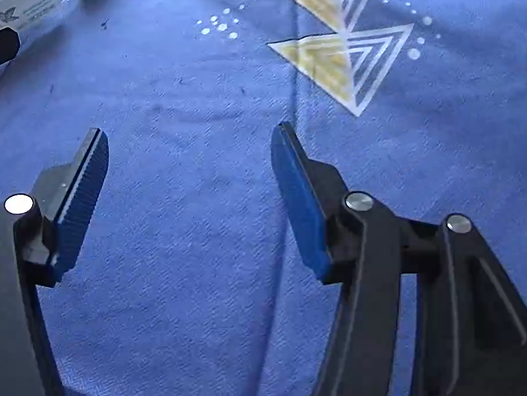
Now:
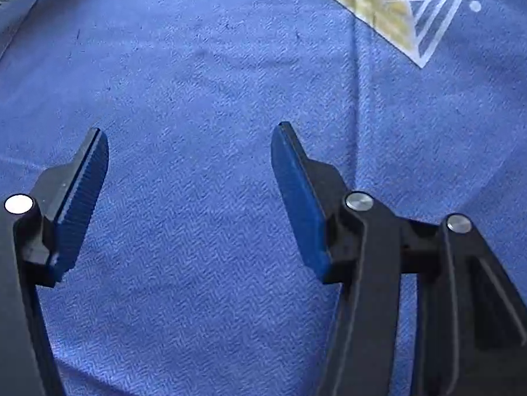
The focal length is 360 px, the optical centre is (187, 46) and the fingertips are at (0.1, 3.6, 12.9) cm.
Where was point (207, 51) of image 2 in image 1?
[162, 106]
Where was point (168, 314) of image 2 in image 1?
[129, 334]
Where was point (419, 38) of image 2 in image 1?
[356, 88]
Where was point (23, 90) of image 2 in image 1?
[4, 139]
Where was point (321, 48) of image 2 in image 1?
[263, 101]
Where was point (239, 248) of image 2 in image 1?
[187, 278]
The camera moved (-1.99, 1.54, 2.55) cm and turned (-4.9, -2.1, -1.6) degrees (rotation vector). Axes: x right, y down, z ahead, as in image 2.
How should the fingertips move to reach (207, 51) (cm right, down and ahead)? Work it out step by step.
In image 1: (162, 106)
Lens distortion: small
With the camera's turn undone = (162, 106) rotated by (4.9, 2.1, 1.6) degrees = (174, 74)
Shift in x = 174 − 207 = -33 px
Pixels from centre = 174 − 187 = -13 px
Depth = (focal length × move right − pixels from centre × move ahead) / shift = (360 × (-1.99) − (-13) × 2.55) / (-33) = (-716.4 − (-33.15)) / (-33) = -683.25 / (-33) = 20.7 cm
Right of the camera = (x − centre x) × depth / focal length = (207 − 187) × 20.7 / 360 = 1.1 cm
Down from the camera = (y − centre y) × depth / focal length = (51 − 46) × 20.7 / 360 = 0.3 cm
From the fingertips = (right, down, depth) − fingertips = (1.1, 0.3, 20.7) − (0.1, 3.6, 12.9) = (1.0, -3.3, 7.8) cm
If I closed now, would that point be between the fingertips? no
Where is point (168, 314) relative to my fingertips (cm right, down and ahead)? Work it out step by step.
In image 1: (129, 334)
Lens distortion: too large to triangulate
Depth by eye ≈ 12.3 cm
Right of the camera ≈ -0.8 cm
Down from the camera ≈ 11.5 cm
From the fingertips = (right, down, depth) − fingertips = (-0.8, 11.5, 12.3) − (0.1, 3.6, 12.9) = (-0.9, 7.9, -0.6) cm
If I closed now, would that point be between the fingertips? no
